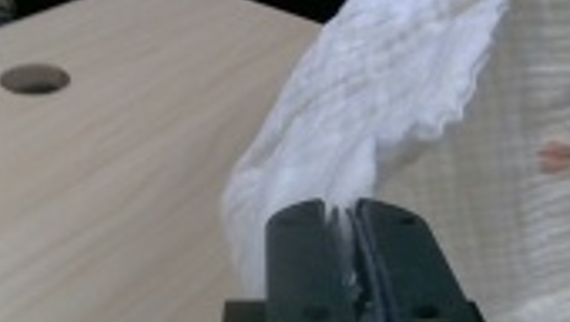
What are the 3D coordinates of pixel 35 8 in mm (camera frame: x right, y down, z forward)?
(-504, -306, 1482)

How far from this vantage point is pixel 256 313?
87 millimetres

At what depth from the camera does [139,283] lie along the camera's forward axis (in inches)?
14.36

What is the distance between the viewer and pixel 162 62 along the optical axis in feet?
1.89

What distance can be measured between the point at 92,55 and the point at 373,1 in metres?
0.43

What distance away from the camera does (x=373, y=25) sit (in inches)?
6.74

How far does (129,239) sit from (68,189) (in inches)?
2.31

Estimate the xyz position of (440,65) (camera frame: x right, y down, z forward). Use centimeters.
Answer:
(3.2, -2.0, 15.5)

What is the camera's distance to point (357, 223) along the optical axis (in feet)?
0.35

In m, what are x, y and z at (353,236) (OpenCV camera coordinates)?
(0.010, 0.011, 0.108)

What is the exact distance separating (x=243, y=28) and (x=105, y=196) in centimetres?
27.3

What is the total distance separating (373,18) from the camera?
17.3 cm

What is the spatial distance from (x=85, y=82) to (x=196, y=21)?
145 mm

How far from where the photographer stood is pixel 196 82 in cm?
55.5

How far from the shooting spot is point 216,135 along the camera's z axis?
1.621 feet

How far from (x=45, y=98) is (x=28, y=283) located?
0.19m

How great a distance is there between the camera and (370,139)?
137mm

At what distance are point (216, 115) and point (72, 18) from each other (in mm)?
191
